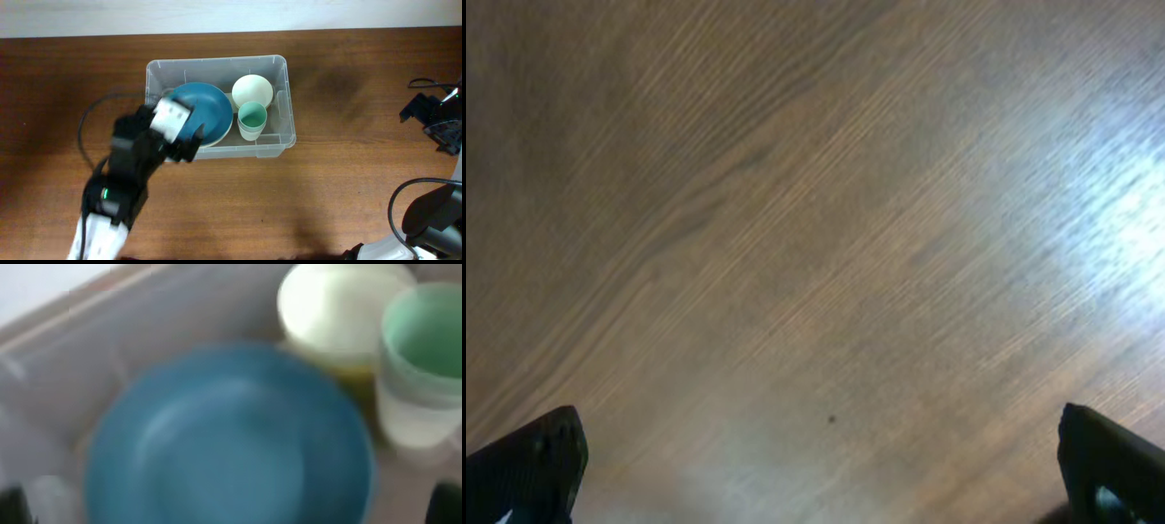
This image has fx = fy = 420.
> How far ahead along the tool axis is the container @ x=169, y=272 from the TCP?
25.7 centimetres.
> Give me the side offset to the container @ x=169, y=272, measured from the fingertips.
Left by 5.2 centimetres.
